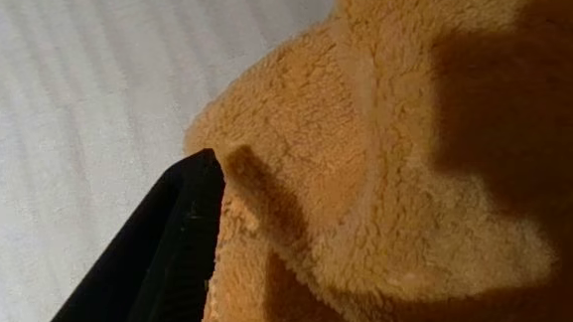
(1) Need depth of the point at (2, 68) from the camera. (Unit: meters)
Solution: Maybe 0.199 meters.
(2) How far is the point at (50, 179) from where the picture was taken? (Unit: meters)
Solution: Roughly 0.198 meters from the viewpoint.
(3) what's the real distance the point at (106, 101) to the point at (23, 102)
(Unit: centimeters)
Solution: Around 2.5 centimeters.
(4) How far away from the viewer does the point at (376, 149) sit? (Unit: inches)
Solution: The point at (376, 149) sits about 5.1 inches away.
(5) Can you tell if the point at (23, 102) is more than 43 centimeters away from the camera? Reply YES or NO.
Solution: NO
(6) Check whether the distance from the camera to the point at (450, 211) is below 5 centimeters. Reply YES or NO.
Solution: NO
